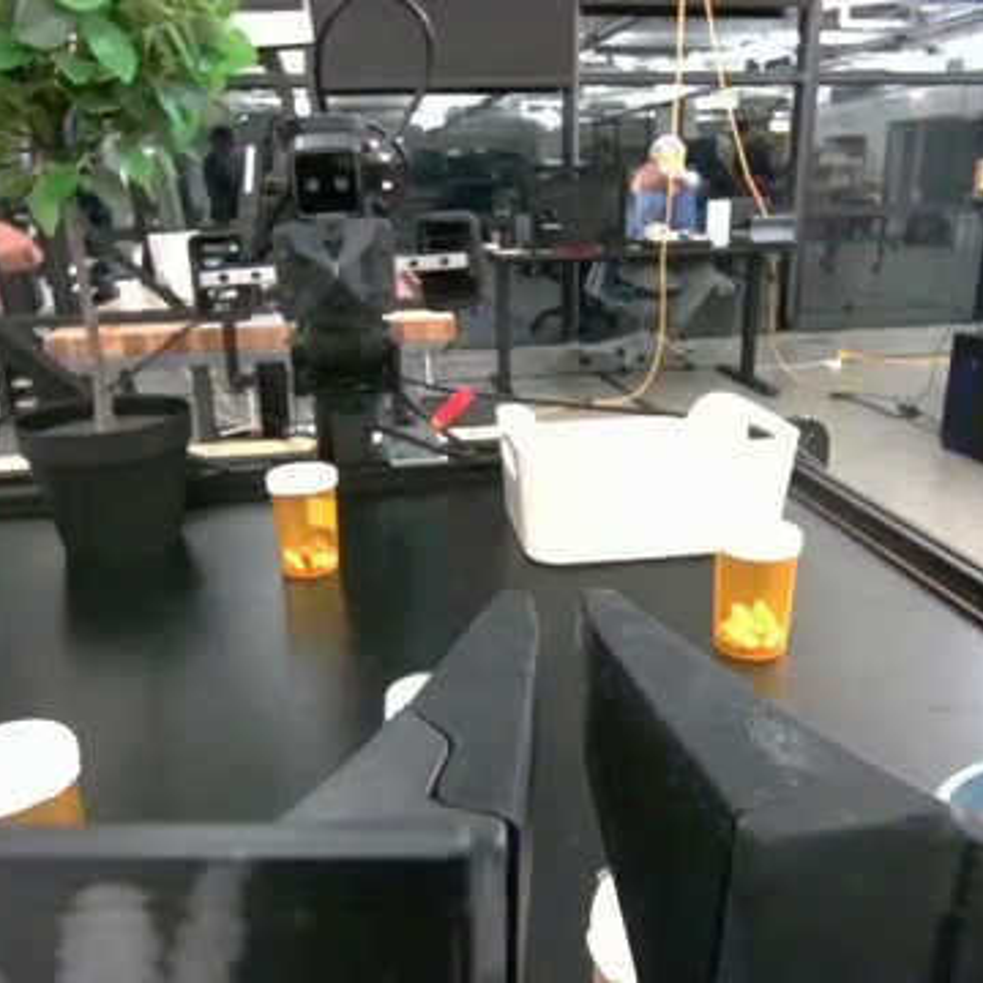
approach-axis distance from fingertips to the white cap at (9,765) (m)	0.145
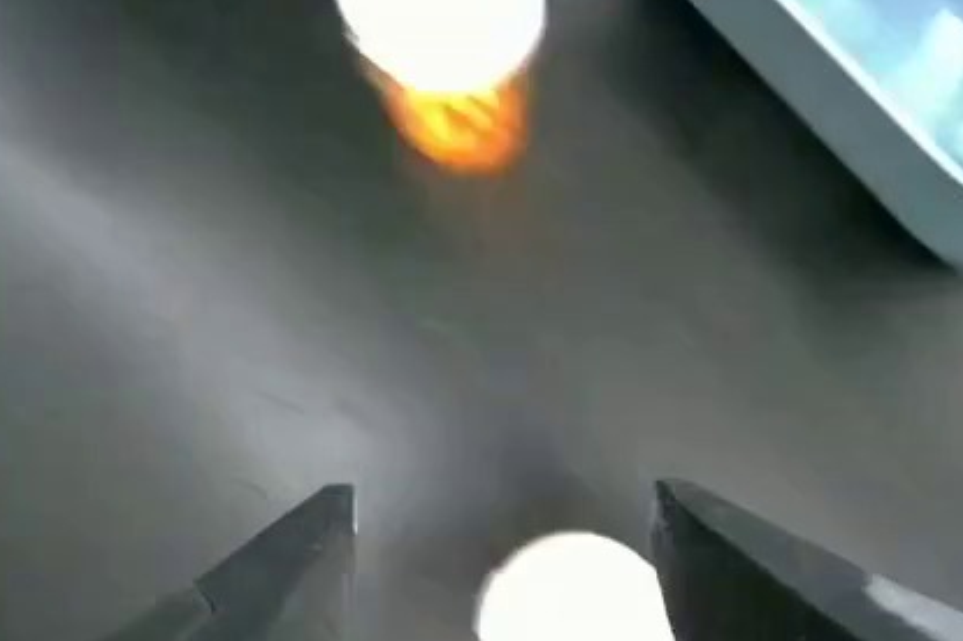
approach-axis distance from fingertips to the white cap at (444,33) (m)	0.122
